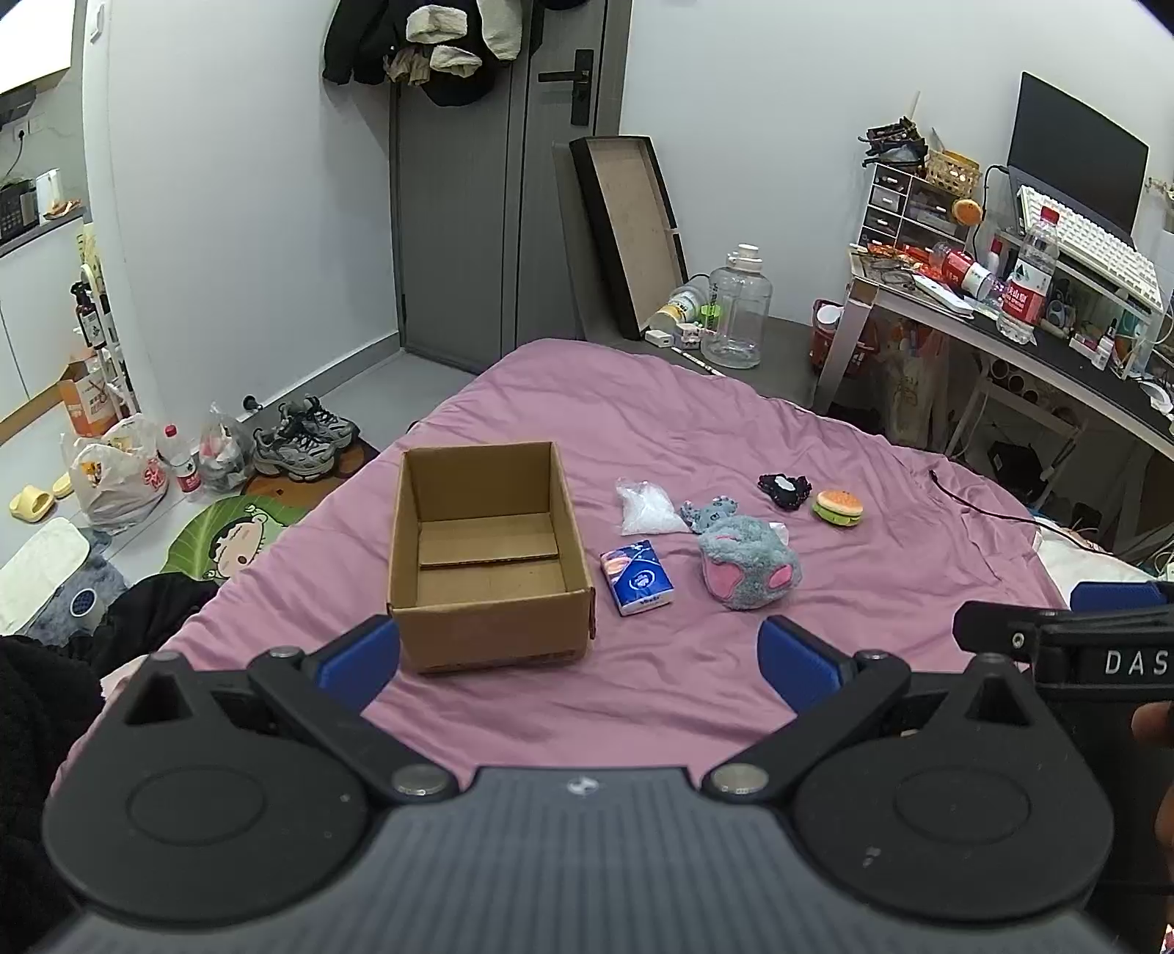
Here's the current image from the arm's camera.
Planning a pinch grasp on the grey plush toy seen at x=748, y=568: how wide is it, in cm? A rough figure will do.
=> 8cm.
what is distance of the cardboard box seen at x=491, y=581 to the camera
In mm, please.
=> 514mm.
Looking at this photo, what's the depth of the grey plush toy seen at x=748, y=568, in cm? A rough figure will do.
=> 46cm.
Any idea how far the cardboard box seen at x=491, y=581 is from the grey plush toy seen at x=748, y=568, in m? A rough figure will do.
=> 0.24m.
